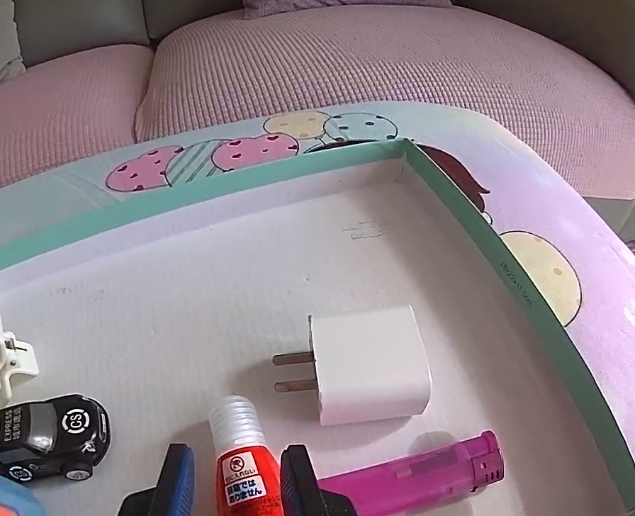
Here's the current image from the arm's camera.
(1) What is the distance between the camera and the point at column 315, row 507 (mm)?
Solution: Maybe 84 millimeters.
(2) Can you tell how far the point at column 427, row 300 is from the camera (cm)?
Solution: Roughly 20.8 centimeters from the viewpoint.
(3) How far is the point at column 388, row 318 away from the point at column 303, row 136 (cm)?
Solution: Best guess: 20.2 centimeters.
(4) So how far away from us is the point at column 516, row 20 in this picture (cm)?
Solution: That's 73.9 centimeters.
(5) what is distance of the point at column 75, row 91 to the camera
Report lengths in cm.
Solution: It's 51.6 centimeters away.
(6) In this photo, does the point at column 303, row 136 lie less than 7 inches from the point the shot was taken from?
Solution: No.
